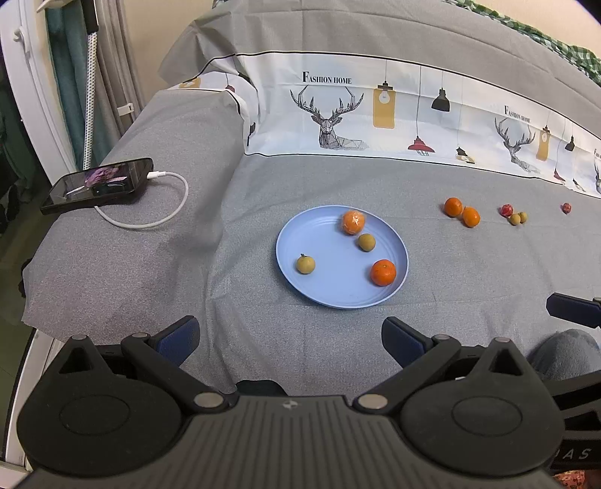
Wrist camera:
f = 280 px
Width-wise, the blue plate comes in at 19.8cm.
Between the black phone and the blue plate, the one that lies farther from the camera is the blue plate.
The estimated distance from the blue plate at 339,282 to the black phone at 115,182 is 32.2cm.
